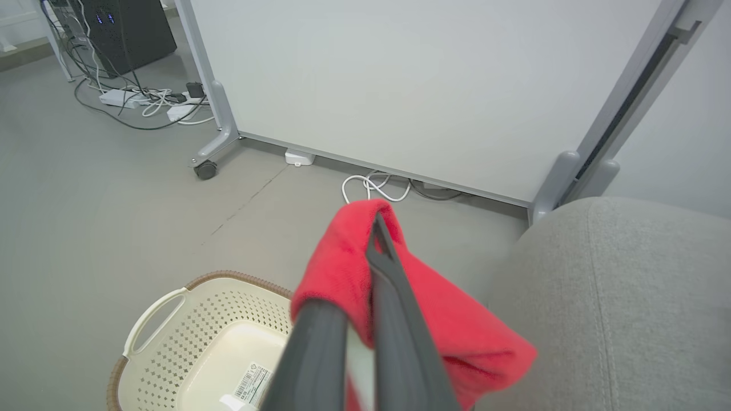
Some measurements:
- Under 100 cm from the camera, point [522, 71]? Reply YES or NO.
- YES.
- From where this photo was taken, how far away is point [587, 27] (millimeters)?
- About 445 mm.
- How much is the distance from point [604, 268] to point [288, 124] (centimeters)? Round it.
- 81 cm or so.
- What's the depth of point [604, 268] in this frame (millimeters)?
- The camera is 264 mm from point [604, 268].
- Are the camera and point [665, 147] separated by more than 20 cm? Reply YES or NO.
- YES.
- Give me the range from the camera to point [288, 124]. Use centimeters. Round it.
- It's roughly 85 cm from the lens.
